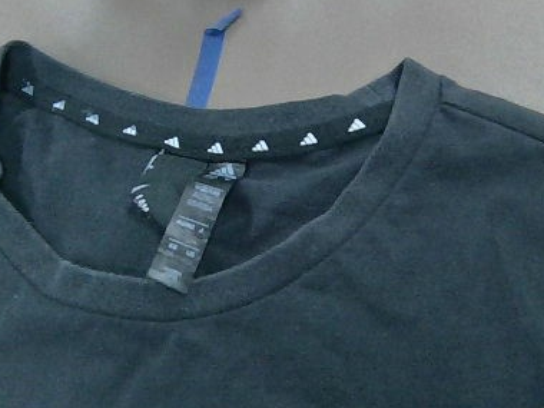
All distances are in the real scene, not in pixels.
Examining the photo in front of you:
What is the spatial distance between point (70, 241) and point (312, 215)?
9.8 cm

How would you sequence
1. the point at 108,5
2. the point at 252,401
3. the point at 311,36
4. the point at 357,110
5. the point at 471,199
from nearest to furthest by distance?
the point at 252,401 < the point at 471,199 < the point at 357,110 < the point at 311,36 < the point at 108,5

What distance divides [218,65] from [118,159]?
6.3 cm

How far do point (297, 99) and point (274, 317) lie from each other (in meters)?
0.098

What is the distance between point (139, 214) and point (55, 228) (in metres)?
0.037

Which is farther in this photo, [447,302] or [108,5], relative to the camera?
[108,5]

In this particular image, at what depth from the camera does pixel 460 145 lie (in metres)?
0.256

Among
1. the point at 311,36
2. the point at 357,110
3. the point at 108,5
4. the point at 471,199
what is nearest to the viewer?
the point at 471,199

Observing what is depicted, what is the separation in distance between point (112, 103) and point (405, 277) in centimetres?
14.8

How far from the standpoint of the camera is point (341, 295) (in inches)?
9.38

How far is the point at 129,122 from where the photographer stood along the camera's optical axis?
0.286 metres

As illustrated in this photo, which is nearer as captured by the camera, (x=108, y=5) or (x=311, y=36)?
(x=311, y=36)

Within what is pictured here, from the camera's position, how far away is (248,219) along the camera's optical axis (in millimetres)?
259

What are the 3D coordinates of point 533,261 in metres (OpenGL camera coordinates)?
(0.092, -0.020, -0.234)

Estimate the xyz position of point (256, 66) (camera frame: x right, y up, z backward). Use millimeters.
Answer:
(-7, 61, -296)

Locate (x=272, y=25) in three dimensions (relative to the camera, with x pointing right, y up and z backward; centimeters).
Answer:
(0.0, 8.0, -30.2)

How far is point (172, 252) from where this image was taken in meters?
0.246

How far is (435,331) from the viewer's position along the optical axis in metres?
0.228

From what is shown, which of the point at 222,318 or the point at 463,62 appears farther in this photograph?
the point at 463,62

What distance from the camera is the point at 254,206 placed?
0.261 meters

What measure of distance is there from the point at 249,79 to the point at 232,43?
21mm

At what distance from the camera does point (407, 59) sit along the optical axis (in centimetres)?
27.2

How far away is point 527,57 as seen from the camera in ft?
0.909
